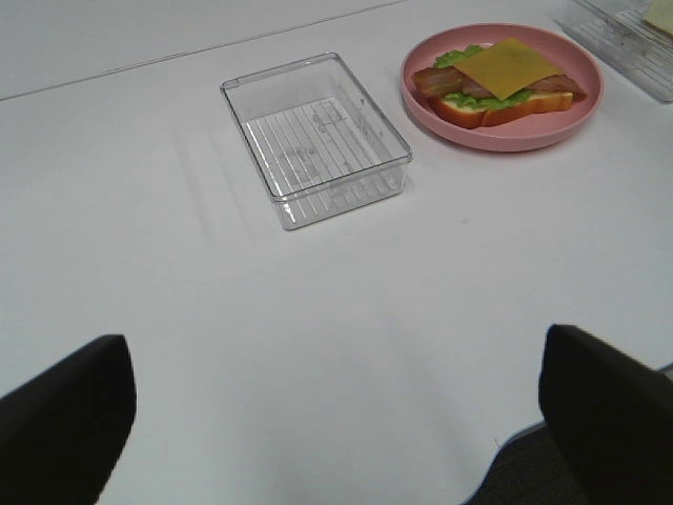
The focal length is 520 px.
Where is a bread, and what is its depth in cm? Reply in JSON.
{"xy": [464, 116], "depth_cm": 53.4}
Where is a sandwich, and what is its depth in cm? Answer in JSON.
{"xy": [477, 86], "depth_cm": 54.3}
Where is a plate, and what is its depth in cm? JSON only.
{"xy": [538, 130], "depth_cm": 53.7}
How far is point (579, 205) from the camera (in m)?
0.47
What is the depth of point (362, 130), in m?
0.56
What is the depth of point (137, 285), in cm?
44.1
